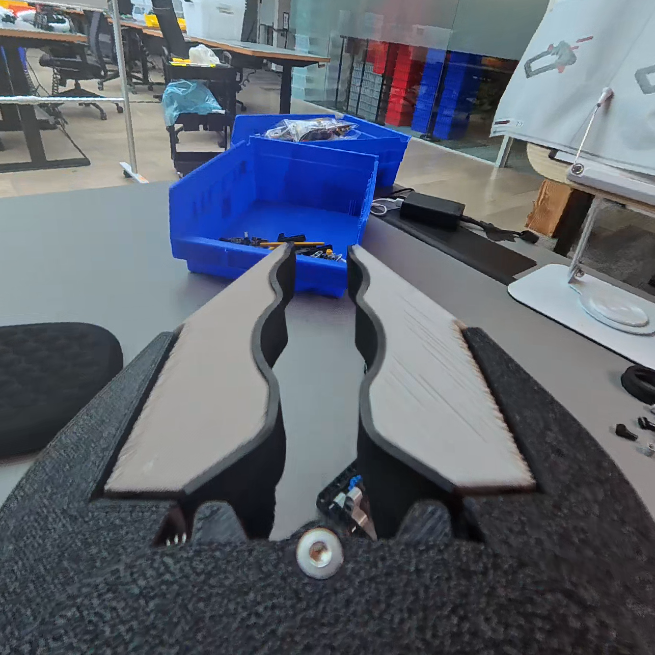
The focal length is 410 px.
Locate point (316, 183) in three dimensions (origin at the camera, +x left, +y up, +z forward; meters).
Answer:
(0.019, 0.246, 0.660)

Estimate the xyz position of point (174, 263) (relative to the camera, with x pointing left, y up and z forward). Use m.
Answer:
(0.189, 0.084, 0.498)

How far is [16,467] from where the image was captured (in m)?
0.27

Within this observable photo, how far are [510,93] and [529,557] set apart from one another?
600mm

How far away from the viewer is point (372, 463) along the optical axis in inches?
3.01

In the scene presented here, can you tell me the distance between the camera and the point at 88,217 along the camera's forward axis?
56.3 cm

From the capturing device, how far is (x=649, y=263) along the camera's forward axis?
2.45 meters

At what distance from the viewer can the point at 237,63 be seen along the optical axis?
3.15 meters

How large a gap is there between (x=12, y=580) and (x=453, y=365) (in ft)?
0.25

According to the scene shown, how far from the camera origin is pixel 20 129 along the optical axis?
3.06 metres

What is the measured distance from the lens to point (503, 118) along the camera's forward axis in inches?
20.08

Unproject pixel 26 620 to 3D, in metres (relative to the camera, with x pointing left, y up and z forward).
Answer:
(0.036, -0.034, 0.052)

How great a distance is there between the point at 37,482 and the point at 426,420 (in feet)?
0.21

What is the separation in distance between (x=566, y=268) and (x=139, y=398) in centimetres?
66.7

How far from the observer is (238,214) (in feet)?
2.01

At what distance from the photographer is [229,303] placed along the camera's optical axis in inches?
4.06
